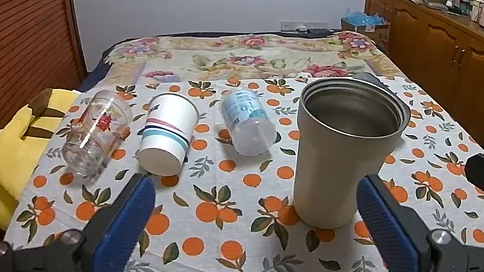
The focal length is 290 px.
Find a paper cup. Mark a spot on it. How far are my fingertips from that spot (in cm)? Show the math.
Where the fingertips would meet: at (256, 174), depth ≈ 13.1 cm
Paper cup: at (172, 115), depth ≈ 32.4 cm
Ahead = object depth - fingertip depth = 32.4 - 13.1 = 19.3 cm
Right of the fingertips ≈ -9.8 cm
Down from the fingertips ≈ -1.7 cm
Total distance = √(ahead² + right² + down²) = √(19.3² + (-9.8)² + (-1.7)²) = 21.7 cm
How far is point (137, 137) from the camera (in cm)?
37.4
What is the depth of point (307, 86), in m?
0.242
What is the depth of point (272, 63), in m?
1.250
